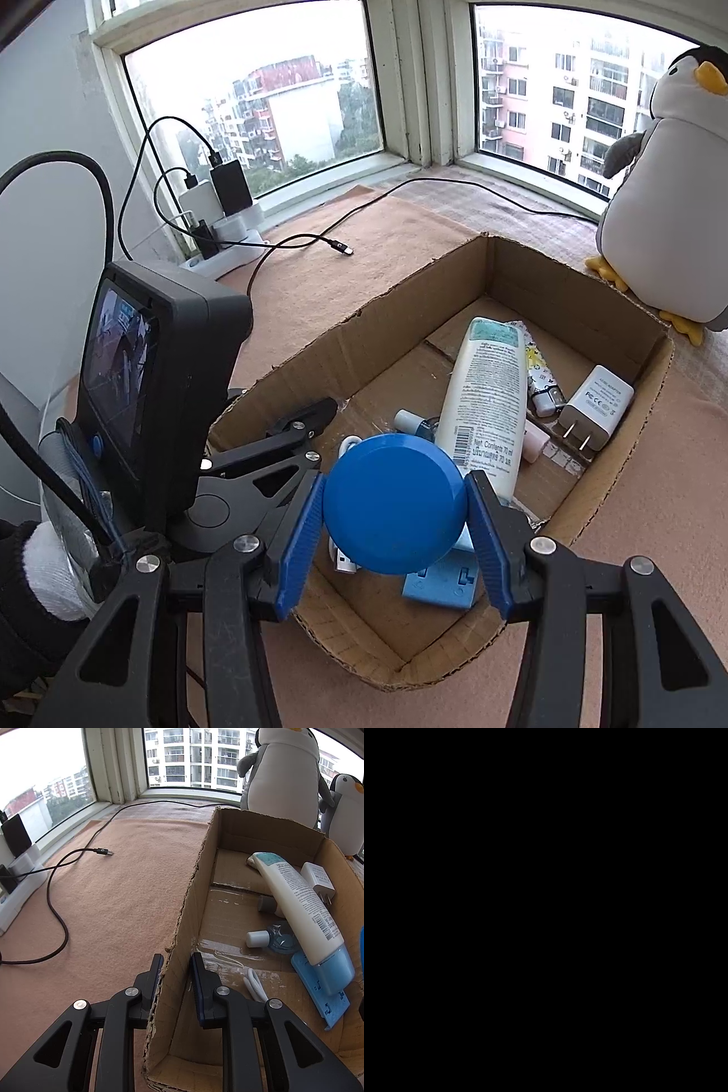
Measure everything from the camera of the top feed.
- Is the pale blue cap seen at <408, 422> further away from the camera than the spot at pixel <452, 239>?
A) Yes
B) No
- B
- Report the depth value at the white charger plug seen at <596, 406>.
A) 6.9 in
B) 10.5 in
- A
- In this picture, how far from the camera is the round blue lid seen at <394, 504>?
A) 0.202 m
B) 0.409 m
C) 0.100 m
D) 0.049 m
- C
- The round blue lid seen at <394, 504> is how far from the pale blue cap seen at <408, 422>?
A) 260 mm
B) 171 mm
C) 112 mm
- C
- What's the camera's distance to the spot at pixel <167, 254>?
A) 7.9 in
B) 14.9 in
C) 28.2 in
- B
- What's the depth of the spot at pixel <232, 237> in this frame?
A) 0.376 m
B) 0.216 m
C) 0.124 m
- A
